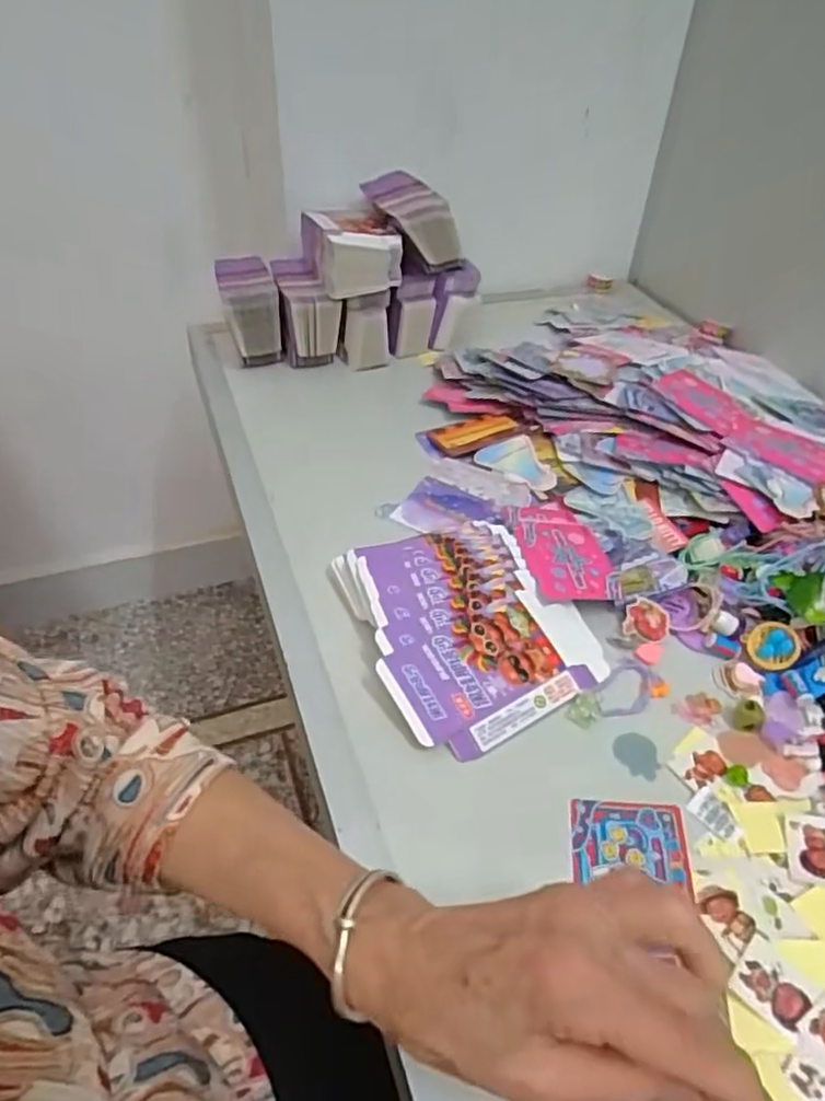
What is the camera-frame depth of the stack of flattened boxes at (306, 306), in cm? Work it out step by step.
Edges: (301, 257), (320, 366)
Physical size across the view ~ 12.6 cm
Size in the image = sqrt((320 - 301)**2 + (366 - 257)**2) = 111 px
Focal length ~ 700 px
Depth = focal length * physical size / size in the image = 700 * 12.6 / 111 = 79.5 cm
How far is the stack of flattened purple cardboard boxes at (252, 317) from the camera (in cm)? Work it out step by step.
Edges: (240, 257), (265, 365)
Physical size across the view ~ 12.4 cm
Size in the image = sqrt((265 - 240)**2 + (365 - 257)**2) = 111 px
Depth = focal length * physical size / size in the image = 700 * 12.4 / 111 = 78.2 cm
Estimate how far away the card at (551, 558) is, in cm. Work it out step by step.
Edges: (504, 509), (609, 599)
Physical size across the view ~ 11.0 cm
Size in the image = sqrt((609 - 504)**2 + (599 - 509)**2) = 138 px
Depth = focal length * physical size / size in the image = 700 * 11.0 / 138 = 55.8 cm
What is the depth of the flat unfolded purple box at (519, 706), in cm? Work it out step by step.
Edges: (406, 721), (585, 621)
Physical size across the view ~ 13.8 cm
Size in the image = sqrt((585 - 406)**2 + (721 - 621)**2) = 205 px
Depth = focal length * physical size / size in the image = 700 * 13.8 / 205 = 47.1 cm
